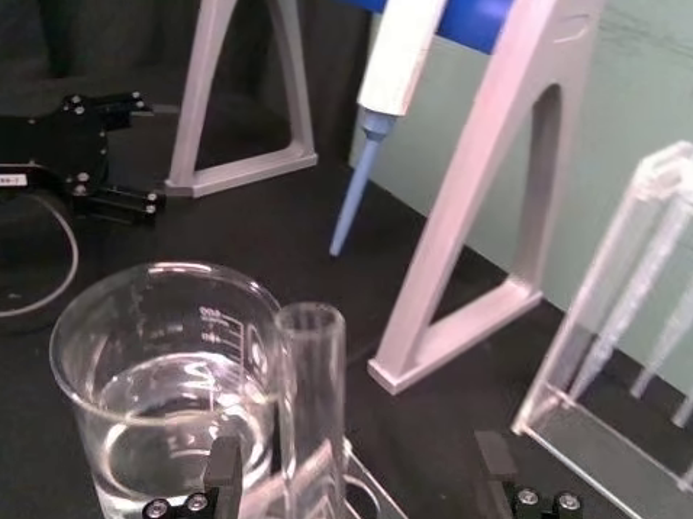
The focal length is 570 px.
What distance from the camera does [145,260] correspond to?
1.515 feet

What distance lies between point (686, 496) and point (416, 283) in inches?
7.41

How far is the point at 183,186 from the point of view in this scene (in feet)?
1.762

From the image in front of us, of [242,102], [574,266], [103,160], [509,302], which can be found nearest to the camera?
[103,160]

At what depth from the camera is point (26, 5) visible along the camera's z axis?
2.231 ft

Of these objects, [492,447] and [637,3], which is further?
[637,3]

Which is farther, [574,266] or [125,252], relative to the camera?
[574,266]

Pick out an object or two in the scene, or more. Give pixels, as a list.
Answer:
- test tube (315,351)
- beaker (163,382)

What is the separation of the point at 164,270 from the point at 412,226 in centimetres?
33.5

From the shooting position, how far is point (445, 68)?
87.0 cm

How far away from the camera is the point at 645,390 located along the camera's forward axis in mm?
375

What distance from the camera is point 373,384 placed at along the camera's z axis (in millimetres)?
392

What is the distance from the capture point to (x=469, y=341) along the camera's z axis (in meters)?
0.427

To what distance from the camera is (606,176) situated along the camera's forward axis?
2.403ft

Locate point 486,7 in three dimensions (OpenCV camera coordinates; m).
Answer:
(0.073, -0.131, 0.302)

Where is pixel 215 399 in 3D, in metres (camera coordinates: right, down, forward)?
(-0.072, 0.077, 0.311)

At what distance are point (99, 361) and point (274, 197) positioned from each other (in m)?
0.332

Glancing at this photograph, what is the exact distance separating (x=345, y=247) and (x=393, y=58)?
0.766 ft
